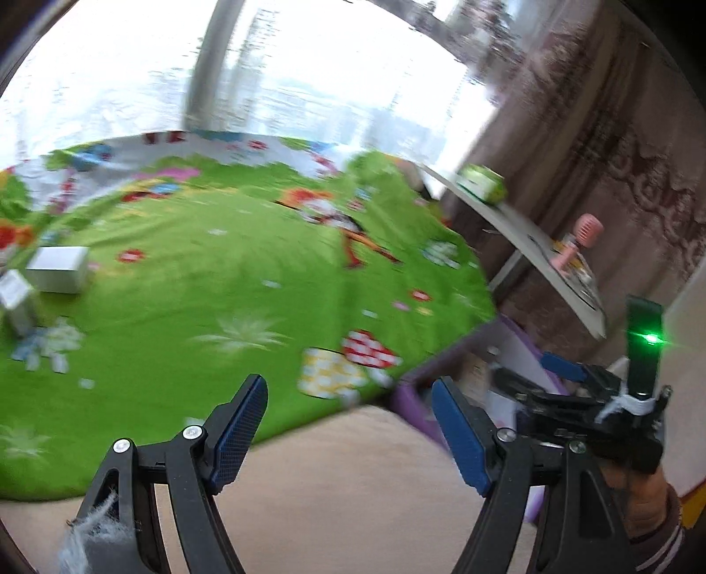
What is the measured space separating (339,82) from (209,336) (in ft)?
2.246

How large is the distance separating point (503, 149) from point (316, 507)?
3.695 feet

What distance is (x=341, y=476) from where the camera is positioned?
157 mm

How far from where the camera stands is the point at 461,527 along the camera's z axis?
0.124 m

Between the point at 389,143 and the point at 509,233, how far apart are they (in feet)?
1.437

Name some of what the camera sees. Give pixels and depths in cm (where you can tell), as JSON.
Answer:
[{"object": "green cartoon sheet", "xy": [221, 287], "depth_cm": 27.4}, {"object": "beige cushion", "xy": [353, 477], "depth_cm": 15.6}, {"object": "purple box", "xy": [415, 402], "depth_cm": 25.2}, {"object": "smaller box", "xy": [16, 296]}, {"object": "white box", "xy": [58, 270]}]

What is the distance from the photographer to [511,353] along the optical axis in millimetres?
440

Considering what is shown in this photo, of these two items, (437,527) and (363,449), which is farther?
(363,449)

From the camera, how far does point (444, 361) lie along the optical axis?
0.324 m

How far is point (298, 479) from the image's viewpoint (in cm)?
15.3

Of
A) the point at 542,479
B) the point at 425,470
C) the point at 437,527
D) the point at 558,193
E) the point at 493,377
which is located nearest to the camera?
the point at 542,479

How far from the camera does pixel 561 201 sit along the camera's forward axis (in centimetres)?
105.8

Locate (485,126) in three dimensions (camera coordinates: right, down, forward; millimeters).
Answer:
(513, -667, 763)

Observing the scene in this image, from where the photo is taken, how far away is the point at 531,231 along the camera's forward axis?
72.7 centimetres

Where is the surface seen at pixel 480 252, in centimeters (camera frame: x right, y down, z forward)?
(69.0, -27.6, 128.2)

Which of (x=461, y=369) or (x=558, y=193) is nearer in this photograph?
(x=461, y=369)

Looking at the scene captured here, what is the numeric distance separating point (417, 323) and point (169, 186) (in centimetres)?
47.8

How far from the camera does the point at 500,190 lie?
2.088 feet
